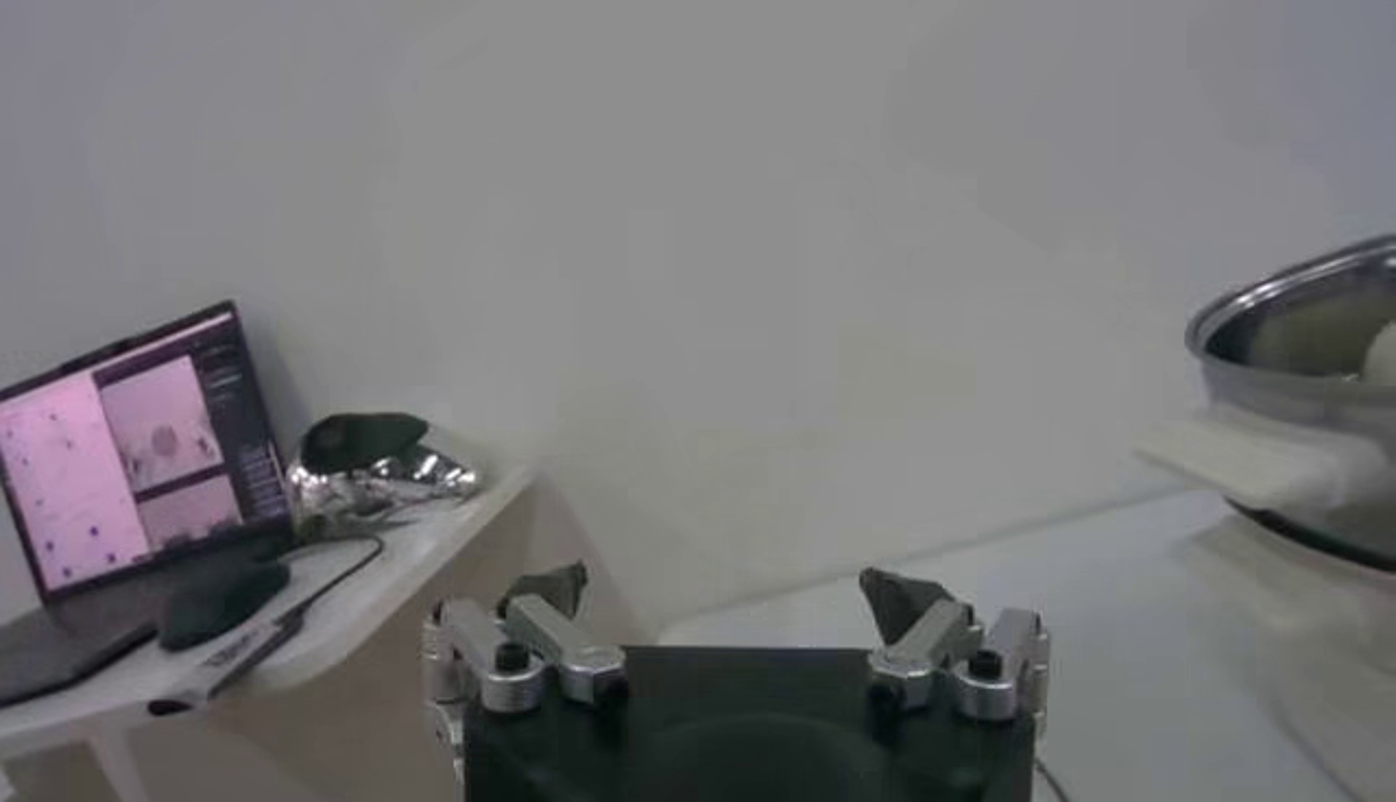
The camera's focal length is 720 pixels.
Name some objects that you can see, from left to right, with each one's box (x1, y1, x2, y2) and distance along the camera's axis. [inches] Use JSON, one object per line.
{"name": "black laptop", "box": [0, 303, 290, 704], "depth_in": 30.8}
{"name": "black computer mouse", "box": [159, 562, 290, 652], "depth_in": 20.0}
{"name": "metal cooking pot", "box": [1139, 235, 1396, 571], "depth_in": 10.7}

